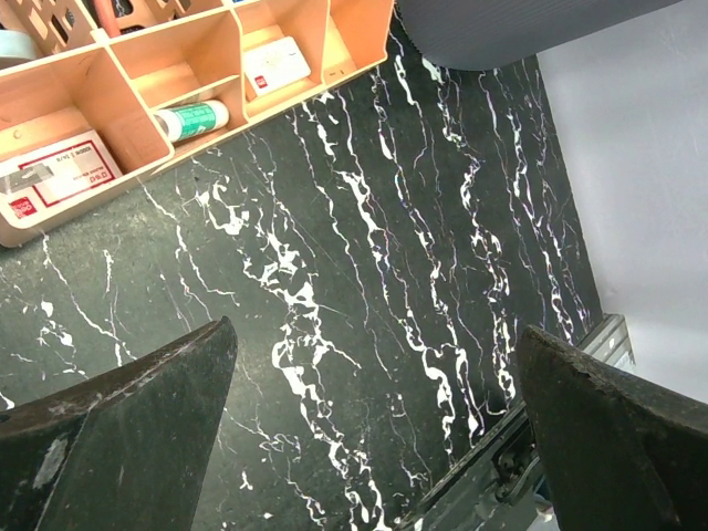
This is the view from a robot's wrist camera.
**Question:** The point at (180, 314) — depth, in metres? Digits only.
**Answer:** 0.344

**Question:** Please tell me the depth of the point at (51, 191) as seen from the camera. (Unit: metres) Digits only.
**Answer:** 0.288

**Question:** Work out how far the point at (158, 273) is from the camera's viewpoint. (Unit: metres) Digits only.
**Answer:** 0.338

